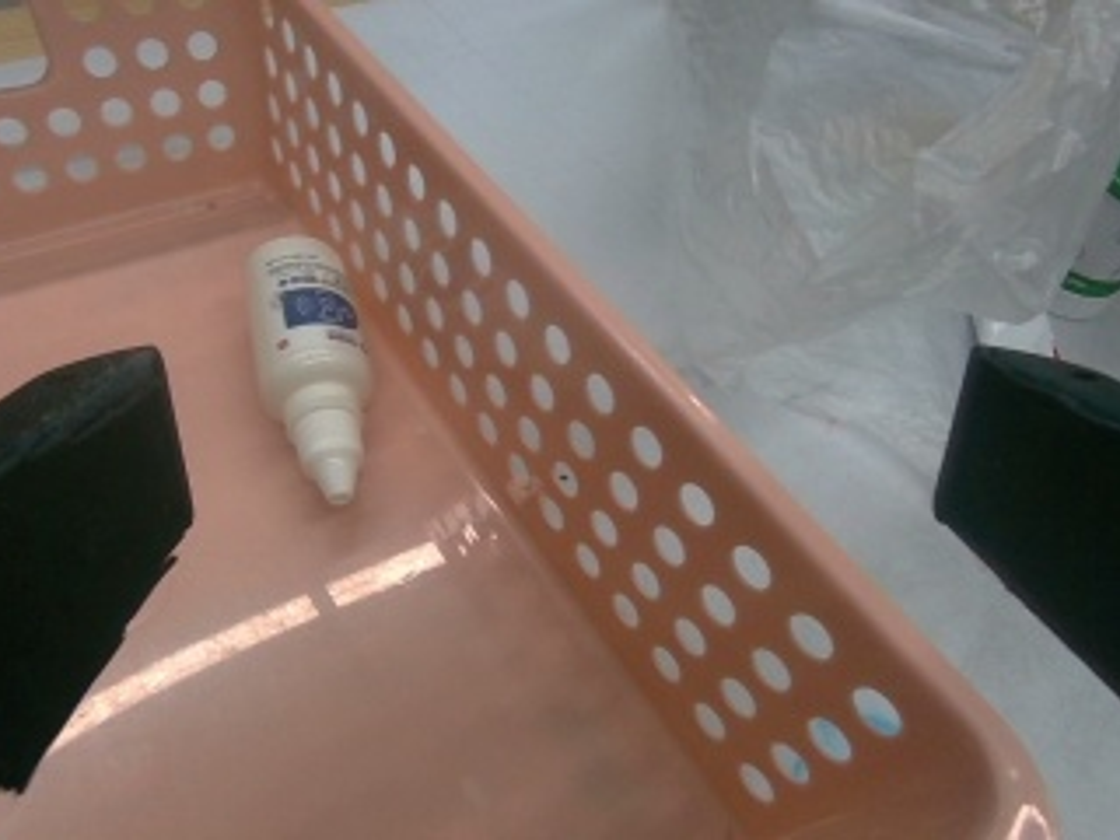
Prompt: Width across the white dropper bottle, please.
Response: 2.7 cm

